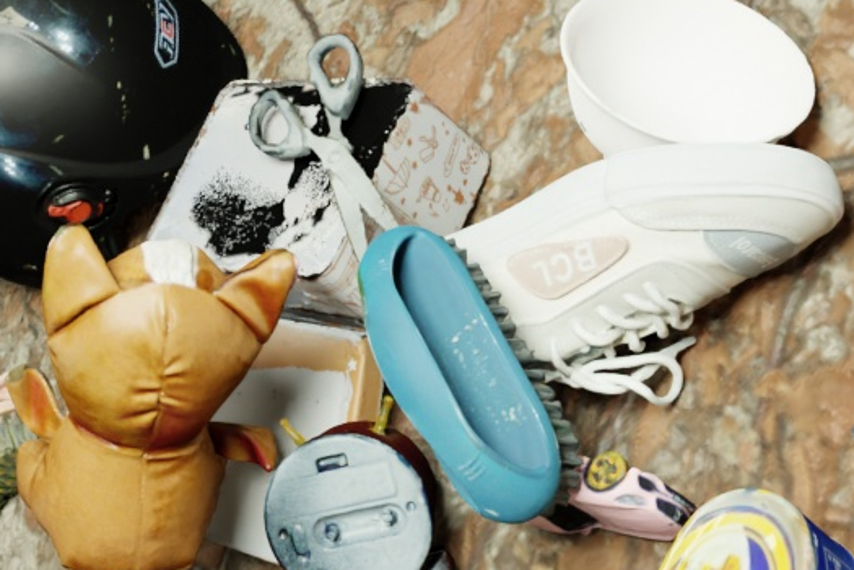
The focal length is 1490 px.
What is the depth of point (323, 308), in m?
0.79
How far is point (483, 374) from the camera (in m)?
0.62
